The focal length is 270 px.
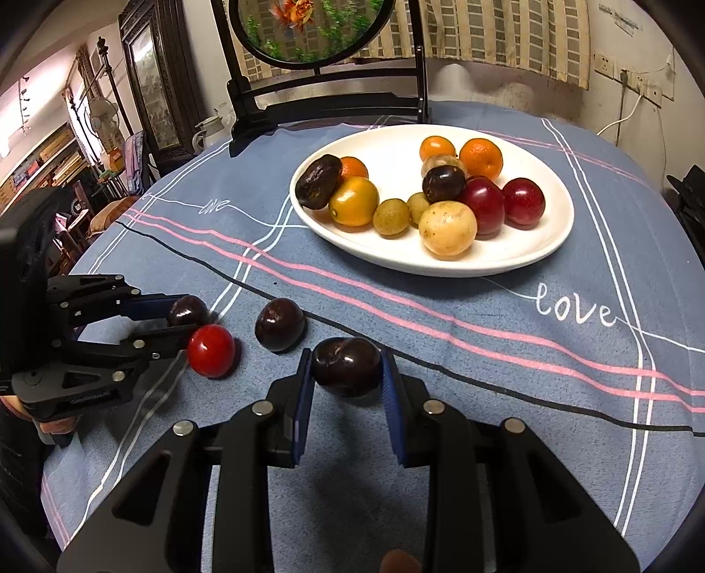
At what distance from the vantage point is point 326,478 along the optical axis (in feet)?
0.354

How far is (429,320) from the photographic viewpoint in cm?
15.3

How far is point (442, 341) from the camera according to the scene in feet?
0.474

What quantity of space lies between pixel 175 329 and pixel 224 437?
116 millimetres

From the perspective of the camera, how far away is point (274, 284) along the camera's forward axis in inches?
7.51

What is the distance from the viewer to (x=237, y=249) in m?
0.223

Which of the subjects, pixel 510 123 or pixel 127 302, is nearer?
pixel 127 302

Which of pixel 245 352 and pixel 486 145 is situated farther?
pixel 486 145

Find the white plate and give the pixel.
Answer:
(520, 254)

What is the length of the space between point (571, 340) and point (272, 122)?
54.7 cm

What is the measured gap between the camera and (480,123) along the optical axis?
335 millimetres

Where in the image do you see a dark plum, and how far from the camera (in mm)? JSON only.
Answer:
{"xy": [347, 366], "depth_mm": 104}

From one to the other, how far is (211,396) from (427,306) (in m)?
0.146

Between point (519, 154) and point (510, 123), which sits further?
point (510, 123)

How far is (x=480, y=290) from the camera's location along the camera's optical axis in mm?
160

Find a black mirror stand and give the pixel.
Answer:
[326, 102]

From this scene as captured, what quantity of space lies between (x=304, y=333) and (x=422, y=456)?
0.114 m

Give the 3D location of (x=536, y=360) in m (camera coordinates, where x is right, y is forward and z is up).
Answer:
(0.104, 0.121, -0.040)

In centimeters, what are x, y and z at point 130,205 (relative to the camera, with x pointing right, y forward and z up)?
(-145.5, 130.1, 54.9)

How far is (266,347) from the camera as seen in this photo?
0.153 m
